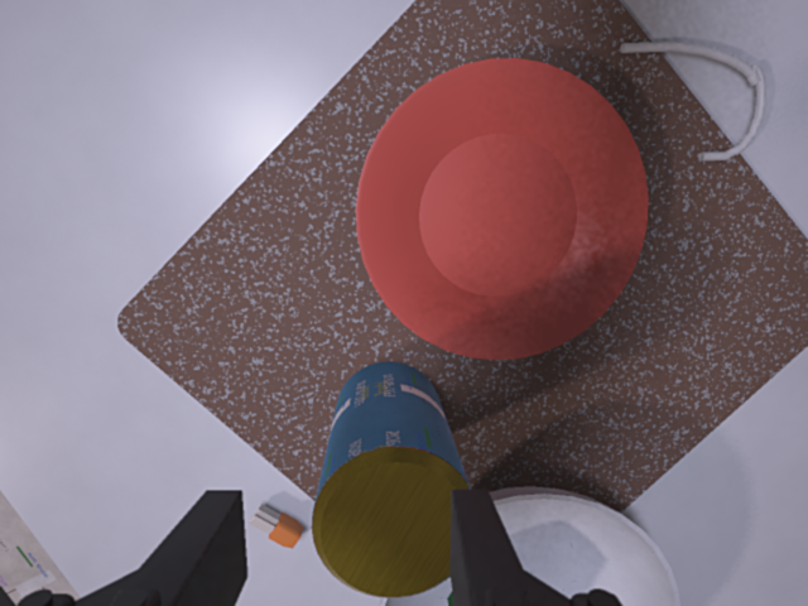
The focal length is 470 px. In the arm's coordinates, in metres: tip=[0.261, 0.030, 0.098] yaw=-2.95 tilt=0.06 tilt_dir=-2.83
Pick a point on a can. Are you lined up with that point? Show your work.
Can: at (388, 485)
Spot straight below the gripper: (365, 341)
Offset right in the image ≈ 0.011 m
Offset up in the image ≈ -0.026 m
Image right, in the arm's axes = (cos(yaw), sin(yaw)) = (cos(-2.95), sin(-2.95)) = (-0.982, -0.190)
Image up, in the arm's axes = (-sin(yaw), cos(yaw)) = (0.190, -0.982)
Move = offset right × image right + offset up × image up = 0.011 × (-0.982, -0.190) + (-0.026) × (0.190, -0.982) = (-0.016, 0.023) m
Target = tip + move = (0.261, 0.030) + (-0.016, 0.023) = (0.245, 0.053) m
Length of the move = √((-0.016)² + 0.023²) = 0.028 m
Lined up (within 0.02 m)? 0.028 ≥ 0.02, so no
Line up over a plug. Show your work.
Plug: at (278, 527)
Spot straight below the gripper: (365, 341)
Offset right in the image ≈ -0.056 m
Offset up in the image ≈ -0.117 m
Image right, in the arm's axes = (cos(yaw), sin(yaw)) = (cos(-2.95), sin(-2.95)) = (-0.982, -0.190)
Image up, in the arm's axes = (-sin(yaw), cos(yaw)) = (0.190, -0.982)
Move = offset right × image right + offset up × image up = -0.056 × (-0.982, -0.190) + (-0.117) × (0.190, -0.982) = (0.033, 0.126) m
Target = tip + move = (0.261, 0.030) + (0.033, 0.126) = (0.294, 0.156) m
Length of the move = √(0.033² + 0.126²) = 0.130 m
Lined up already (within 0.02 m)? 0.130 ≥ 0.02, so no
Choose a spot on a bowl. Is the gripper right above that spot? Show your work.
Bowl: at (575, 549)
Spot straight below the gripper: (365, 341)
Offset right in the image ≈ 0.141 m
Offset up in the image ≈ -0.148 m
Image right, in the arm's axes = (cos(yaw), sin(yaw)) = (cos(-2.95), sin(-2.95)) = (-0.982, -0.190)
Image up, in the arm's axes = (-sin(yaw), cos(yaw)) = (0.190, -0.982)
Move = offset right × image right + offset up × image up = 0.141 × (-0.982, -0.190) + (-0.148) × (0.190, -0.982) = (-0.167, 0.119) m
Target = tip + move = (0.261, 0.030) + (-0.167, 0.119) = (0.094, 0.149) m
Length of the move = √((-0.167)² + 0.119²) = 0.205 m
Lined up (within 0.02 m)? 0.205 ≥ 0.02, so no
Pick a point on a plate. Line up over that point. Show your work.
Plate: at (501, 208)
Spot straight below the gripper: (365, 341)
Offset right in the image ≈ 0.083 m
Offset up in the image ≈ 0.082 m
Image right, in the arm's axes = (cos(yaw), sin(yaw)) = (cos(-2.95), sin(-2.95)) = (-0.982, -0.190)
Image up, in the arm's axes = (-sin(yaw), cos(yaw)) = (0.190, -0.982)
Move = offset right × image right + offset up × image up = 0.083 × (-0.982, -0.190) + 0.082 × (0.190, -0.982) = (-0.066, -0.096) m
Target = tip + move = (0.261, 0.030) + (-0.066, -0.096) = (0.195, -0.066) m
Length of the move = √((-0.066)² + (-0.096)²) = 0.116 m
Lined up already (within 0.02 m)? 0.116 ≥ 0.02, so no
